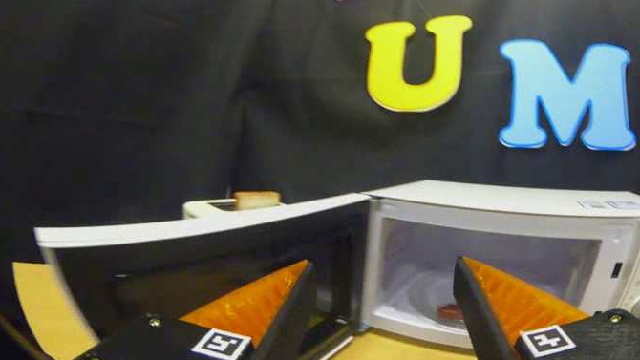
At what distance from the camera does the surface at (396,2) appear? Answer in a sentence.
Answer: The distance between the camera and the surface at (396,2) comes out to 79.9cm.
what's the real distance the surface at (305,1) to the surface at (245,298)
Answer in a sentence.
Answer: A string stretched from the surface at (305,1) to the surface at (245,298) would measure 119.8cm.
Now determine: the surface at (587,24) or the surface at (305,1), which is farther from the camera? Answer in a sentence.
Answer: Of the two, the surface at (587,24) and the surface at (305,1), the farther is the surface at (305,1).
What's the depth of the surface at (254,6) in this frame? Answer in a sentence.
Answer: The distance between the camera and the surface at (254,6) comes out to 103.5cm.
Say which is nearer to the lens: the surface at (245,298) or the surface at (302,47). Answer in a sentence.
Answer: In the depth comparison of the surface at (245,298) and the surface at (302,47), the closer one is the surface at (245,298).
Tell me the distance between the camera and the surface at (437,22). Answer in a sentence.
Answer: From where the picture was taken, the surface at (437,22) is about 72.2cm away.
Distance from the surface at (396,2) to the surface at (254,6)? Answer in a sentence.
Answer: The surface at (254,6) and the surface at (396,2) are 57.7cm apart.
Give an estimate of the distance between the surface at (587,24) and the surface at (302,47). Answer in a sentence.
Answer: The surface at (587,24) and the surface at (302,47) sit about 89.7cm from each other.
